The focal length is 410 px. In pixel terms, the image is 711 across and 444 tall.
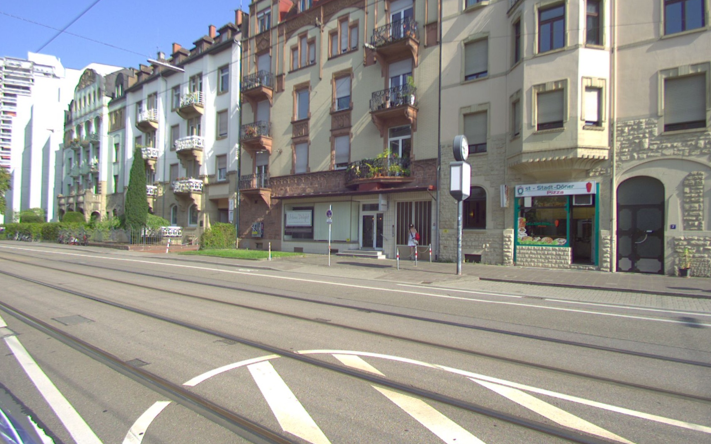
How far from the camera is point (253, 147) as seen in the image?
29898mm

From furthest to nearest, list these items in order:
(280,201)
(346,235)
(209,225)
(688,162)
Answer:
1. (209,225)
2. (280,201)
3. (346,235)
4. (688,162)

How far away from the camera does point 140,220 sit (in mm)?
30026

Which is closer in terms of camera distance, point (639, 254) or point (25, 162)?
point (639, 254)

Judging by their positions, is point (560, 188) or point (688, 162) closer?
point (688, 162)

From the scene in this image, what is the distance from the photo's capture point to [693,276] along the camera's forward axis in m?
14.7

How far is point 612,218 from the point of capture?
16.3 meters

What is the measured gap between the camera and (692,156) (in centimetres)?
1498

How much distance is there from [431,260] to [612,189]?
7.89m

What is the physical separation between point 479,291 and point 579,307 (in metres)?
3.23

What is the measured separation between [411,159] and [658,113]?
10.3 metres

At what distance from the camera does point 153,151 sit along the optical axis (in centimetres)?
3795

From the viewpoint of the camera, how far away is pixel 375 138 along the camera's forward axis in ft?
76.2

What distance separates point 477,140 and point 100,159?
43.6 metres

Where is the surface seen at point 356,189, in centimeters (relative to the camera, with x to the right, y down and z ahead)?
(3, -181, 2353)

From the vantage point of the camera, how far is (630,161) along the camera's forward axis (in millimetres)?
16047

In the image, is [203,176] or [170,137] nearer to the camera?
[203,176]

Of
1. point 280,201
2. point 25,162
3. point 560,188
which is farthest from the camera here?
point 25,162

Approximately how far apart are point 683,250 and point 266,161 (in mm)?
23533

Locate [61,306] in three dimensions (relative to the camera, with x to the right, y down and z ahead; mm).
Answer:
(-5500, 1545, 7516)

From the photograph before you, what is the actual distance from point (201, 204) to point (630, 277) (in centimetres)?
2904

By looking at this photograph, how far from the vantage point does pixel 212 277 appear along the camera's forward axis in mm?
13940

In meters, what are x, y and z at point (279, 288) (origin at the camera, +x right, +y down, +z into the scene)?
(-2.11, 1.80, 11.35)
